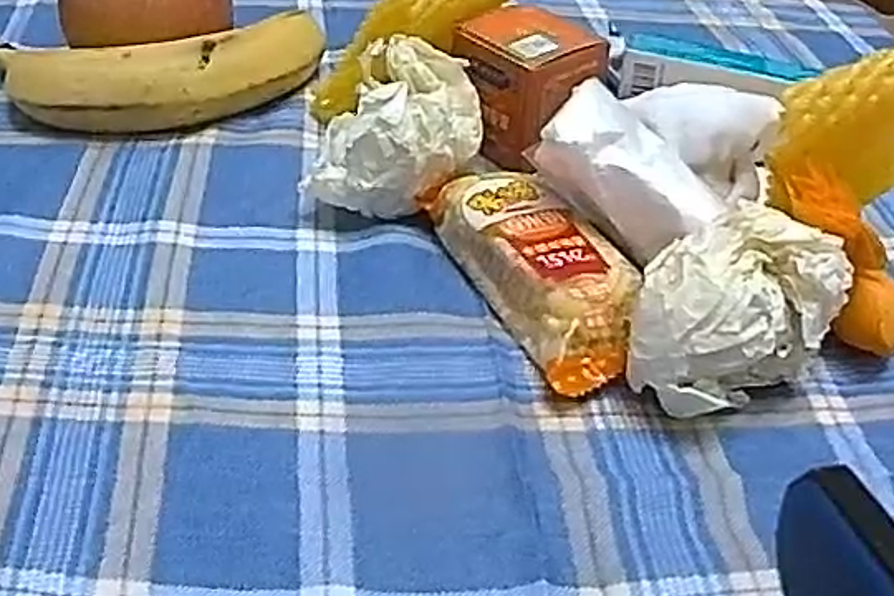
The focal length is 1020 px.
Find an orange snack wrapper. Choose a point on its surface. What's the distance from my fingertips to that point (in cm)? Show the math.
Where the fingertips would meet: at (356, 442), depth ≈ 13.1 cm
Orange snack wrapper: at (525, 277), depth ≈ 30.0 cm
Ahead = object depth - fingertip depth = 30.0 - 13.1 = 16.9 cm
Right of the fingertips ≈ 5.0 cm
Down from the fingertips ≈ -0.5 cm
Straight-line distance = sqrt(ahead^2 + right^2 + down^2) = sqrt(16.9^2 + 5.0^2 + (-0.5)^2) = 17.6 cm
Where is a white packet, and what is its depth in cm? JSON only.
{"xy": [620, 161], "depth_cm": 31.0}
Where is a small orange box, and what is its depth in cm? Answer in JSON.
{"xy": [525, 62], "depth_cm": 36.2}
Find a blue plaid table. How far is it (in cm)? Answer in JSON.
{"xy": [202, 573], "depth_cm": 22.4}
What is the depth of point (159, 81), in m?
0.389
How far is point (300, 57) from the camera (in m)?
0.427
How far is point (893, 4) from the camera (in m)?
2.262
